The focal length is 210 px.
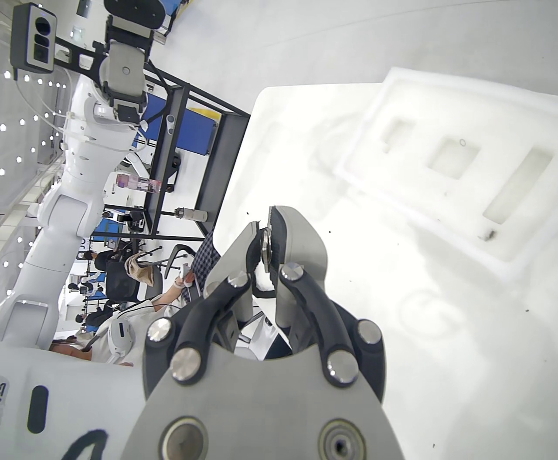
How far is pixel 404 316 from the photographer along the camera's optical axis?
1.076 ft

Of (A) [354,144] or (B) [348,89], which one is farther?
(B) [348,89]

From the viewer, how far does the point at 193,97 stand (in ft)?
3.873

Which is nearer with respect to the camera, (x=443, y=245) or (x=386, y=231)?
(x=443, y=245)

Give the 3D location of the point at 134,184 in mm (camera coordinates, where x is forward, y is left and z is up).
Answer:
(1067, 713, 191)

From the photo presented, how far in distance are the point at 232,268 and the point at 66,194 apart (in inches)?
22.27

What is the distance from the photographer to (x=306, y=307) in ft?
0.241

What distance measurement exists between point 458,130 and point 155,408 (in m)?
0.409

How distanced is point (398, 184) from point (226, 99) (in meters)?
2.440

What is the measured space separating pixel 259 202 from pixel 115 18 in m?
0.490

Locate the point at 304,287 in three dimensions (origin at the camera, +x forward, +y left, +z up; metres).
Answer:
(0.077, -0.012, -0.025)

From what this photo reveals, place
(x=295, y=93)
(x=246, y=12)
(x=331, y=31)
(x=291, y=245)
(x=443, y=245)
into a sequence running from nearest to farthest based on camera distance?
(x=291, y=245)
(x=443, y=245)
(x=295, y=93)
(x=331, y=31)
(x=246, y=12)

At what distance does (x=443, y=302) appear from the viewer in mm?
291

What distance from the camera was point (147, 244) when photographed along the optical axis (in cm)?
389.5

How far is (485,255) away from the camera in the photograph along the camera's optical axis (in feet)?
0.767

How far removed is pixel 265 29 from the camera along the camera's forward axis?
1852 mm

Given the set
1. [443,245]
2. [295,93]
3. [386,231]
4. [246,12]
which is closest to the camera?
[443,245]

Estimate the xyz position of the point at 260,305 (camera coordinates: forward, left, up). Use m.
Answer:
(0.591, 0.035, -0.242)

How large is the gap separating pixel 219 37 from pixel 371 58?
2.576m

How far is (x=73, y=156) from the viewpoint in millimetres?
394

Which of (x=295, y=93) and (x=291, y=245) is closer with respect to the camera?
(x=291, y=245)

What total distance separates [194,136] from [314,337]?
2454 mm

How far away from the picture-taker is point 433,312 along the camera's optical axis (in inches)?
11.77
